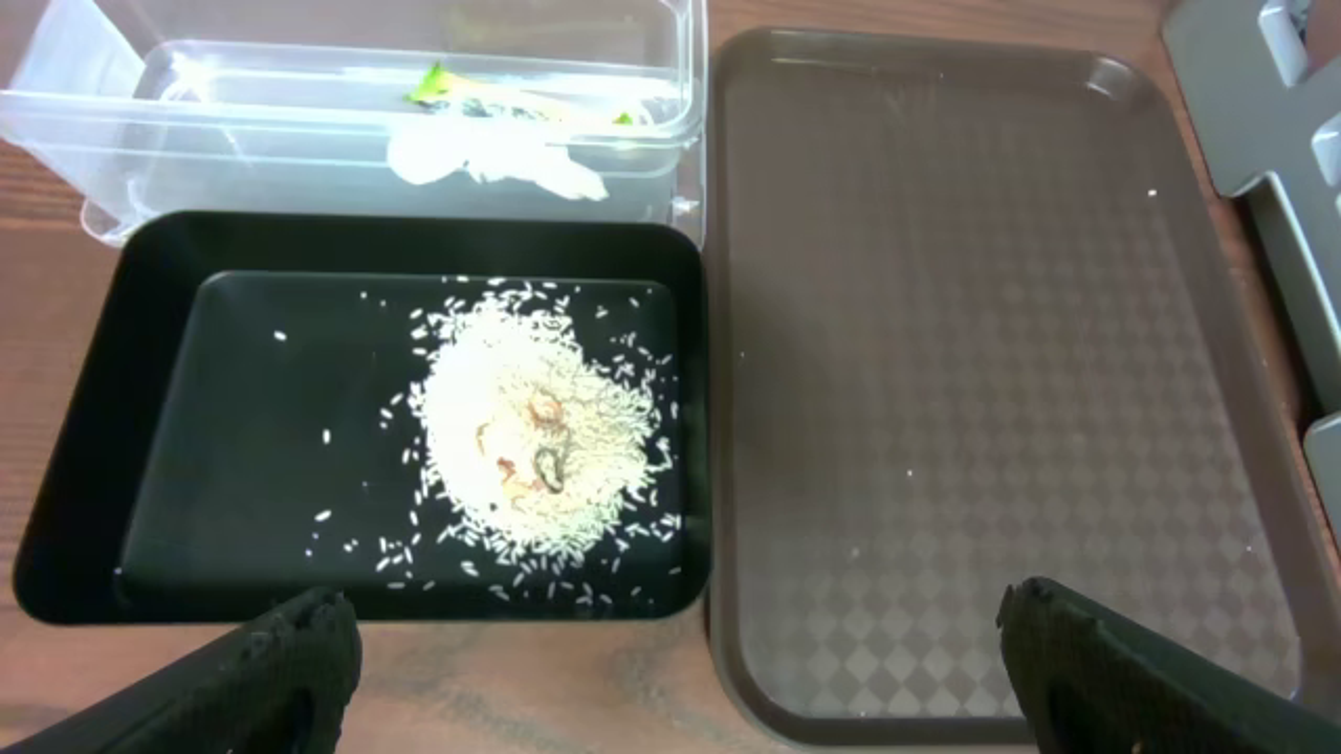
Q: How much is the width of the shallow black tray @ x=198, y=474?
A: 18.7 cm
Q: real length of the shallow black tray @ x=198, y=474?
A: 27.0 cm
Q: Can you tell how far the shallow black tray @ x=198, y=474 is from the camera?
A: 31.5 cm
